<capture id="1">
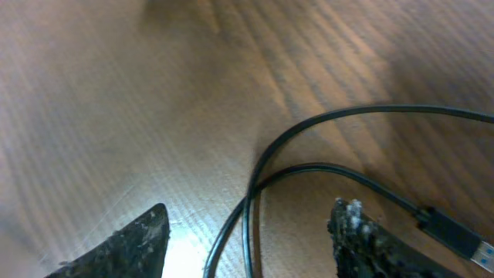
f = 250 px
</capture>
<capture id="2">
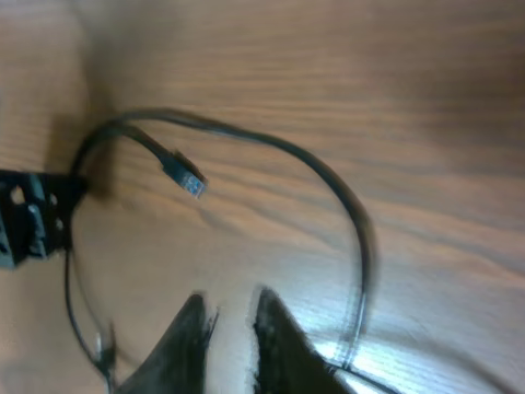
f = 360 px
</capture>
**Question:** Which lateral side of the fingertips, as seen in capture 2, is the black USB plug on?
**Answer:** Left

